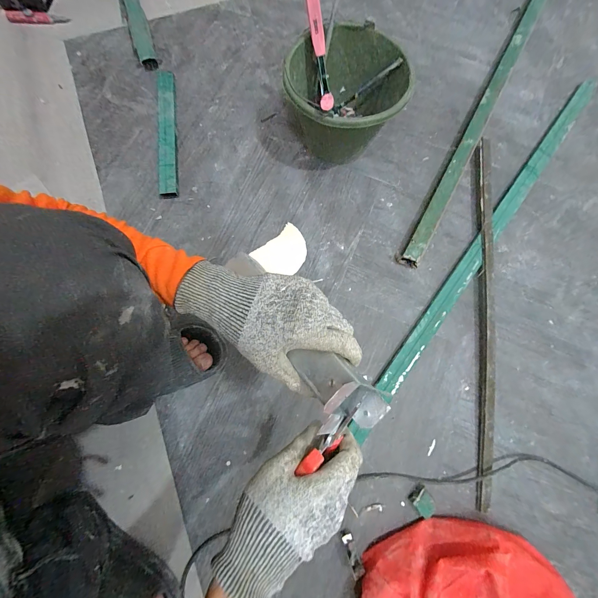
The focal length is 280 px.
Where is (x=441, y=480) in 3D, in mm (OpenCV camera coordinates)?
(265, 337, 528)

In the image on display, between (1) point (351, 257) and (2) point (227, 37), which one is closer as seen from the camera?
(1) point (351, 257)

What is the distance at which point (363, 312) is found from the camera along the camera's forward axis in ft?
1.987

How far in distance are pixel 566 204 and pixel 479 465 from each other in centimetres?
63.3

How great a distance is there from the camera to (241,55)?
77.7cm

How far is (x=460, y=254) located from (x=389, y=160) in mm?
286

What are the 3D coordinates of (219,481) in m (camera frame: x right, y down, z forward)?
(-0.147, 0.338, 0.527)

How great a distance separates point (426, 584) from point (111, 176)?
102.4 cm

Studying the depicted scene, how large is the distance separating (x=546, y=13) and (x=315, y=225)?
965 mm

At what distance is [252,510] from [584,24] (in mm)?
1466

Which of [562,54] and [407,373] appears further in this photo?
[562,54]

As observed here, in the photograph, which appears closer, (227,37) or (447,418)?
(447,418)

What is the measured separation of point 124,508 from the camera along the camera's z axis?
0.513 m

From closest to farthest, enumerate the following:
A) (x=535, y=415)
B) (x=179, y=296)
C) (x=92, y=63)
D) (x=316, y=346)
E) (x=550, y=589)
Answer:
(x=316, y=346)
(x=179, y=296)
(x=550, y=589)
(x=535, y=415)
(x=92, y=63)

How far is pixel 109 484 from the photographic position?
0.522 metres

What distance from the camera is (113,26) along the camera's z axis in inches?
31.90

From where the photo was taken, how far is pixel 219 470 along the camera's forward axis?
0.531 meters

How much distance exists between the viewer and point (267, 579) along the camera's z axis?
0.771ft

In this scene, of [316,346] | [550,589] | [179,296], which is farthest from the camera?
[550,589]

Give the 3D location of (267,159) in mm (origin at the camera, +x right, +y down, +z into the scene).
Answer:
(-76, -343, 697)

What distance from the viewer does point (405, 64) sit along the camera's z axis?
22.53 inches

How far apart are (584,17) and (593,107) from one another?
36.1 centimetres

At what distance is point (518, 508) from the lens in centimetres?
52.5
